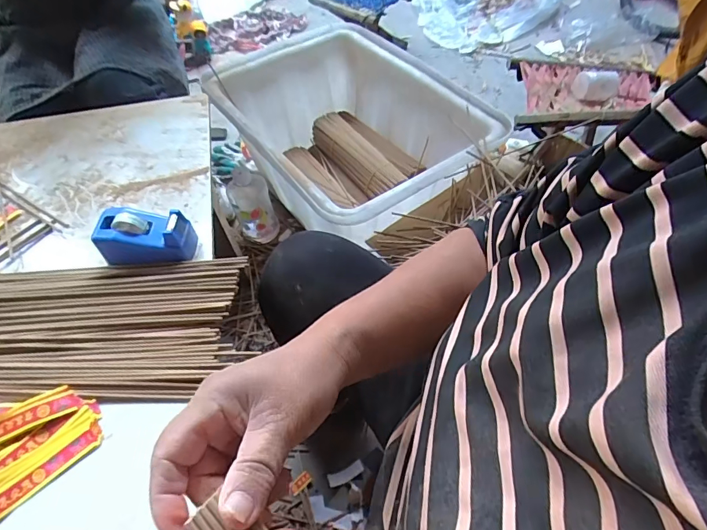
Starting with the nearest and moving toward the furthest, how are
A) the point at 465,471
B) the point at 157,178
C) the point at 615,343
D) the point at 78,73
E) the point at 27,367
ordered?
the point at 615,343 → the point at 465,471 → the point at 27,367 → the point at 157,178 → the point at 78,73

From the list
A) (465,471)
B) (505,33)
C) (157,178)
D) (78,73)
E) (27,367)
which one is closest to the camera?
(465,471)

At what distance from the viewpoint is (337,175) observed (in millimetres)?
1082

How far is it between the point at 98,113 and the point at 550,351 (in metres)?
0.769

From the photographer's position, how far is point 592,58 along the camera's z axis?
152.7 cm

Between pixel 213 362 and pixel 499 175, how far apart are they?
621mm

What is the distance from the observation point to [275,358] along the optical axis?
247mm

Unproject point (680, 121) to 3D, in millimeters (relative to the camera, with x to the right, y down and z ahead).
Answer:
(151, -67, 202)

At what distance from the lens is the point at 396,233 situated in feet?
2.486

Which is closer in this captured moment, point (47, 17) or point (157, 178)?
point (157, 178)

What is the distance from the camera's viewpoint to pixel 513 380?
200mm

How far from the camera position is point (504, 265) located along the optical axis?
26.4 centimetres

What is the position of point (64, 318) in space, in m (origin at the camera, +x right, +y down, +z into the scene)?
(-0.312, 0.058, 0.471)

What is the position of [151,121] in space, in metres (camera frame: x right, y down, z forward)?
(-0.315, -0.224, 0.679)

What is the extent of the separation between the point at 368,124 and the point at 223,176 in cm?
41.9

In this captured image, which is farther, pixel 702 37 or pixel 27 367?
pixel 702 37

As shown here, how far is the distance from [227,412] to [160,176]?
1.595 ft

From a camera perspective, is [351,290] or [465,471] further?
[351,290]

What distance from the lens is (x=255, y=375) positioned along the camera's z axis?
23.4 centimetres

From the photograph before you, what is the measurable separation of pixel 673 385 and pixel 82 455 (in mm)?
446

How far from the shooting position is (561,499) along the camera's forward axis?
0.560 ft

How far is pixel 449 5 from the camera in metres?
1.661

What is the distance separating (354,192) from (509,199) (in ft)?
2.414
